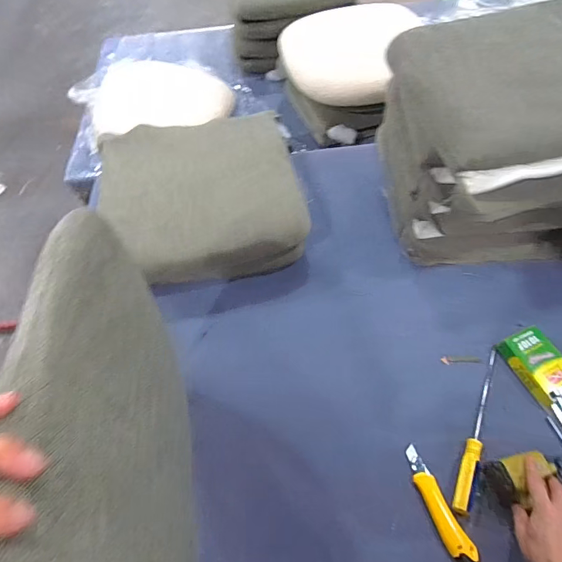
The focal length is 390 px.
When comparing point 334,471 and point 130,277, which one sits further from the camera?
point 334,471

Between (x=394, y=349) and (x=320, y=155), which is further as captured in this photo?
(x=320, y=155)

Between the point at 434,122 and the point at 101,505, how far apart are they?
77.8 cm

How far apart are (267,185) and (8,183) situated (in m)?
2.131

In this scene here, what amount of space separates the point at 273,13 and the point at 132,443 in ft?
4.710

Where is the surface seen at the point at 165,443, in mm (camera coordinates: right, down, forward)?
(-138, 194, 460)

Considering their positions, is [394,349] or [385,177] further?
[385,177]

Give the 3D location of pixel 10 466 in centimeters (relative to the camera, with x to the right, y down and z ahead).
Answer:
(-15.3, 10.4, 21.8)

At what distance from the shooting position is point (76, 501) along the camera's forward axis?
0.834 feet

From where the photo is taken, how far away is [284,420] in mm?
689

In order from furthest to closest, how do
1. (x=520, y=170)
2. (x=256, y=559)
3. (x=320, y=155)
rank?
(x=320, y=155) > (x=520, y=170) > (x=256, y=559)

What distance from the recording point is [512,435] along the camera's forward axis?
65.6cm

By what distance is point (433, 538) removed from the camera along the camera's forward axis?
58.8cm

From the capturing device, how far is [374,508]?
2.010ft

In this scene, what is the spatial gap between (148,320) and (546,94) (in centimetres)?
79.0

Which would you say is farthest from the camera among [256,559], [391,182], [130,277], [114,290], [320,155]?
[320,155]

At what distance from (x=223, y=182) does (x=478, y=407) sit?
2.188 feet

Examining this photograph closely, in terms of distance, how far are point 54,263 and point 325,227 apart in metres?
0.641

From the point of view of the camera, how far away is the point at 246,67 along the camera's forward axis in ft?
4.864

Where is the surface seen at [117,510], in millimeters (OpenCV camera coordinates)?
(-128, 179, 302)

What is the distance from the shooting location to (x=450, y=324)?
0.782 metres

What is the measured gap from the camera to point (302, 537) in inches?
23.91

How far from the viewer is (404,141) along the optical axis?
851mm
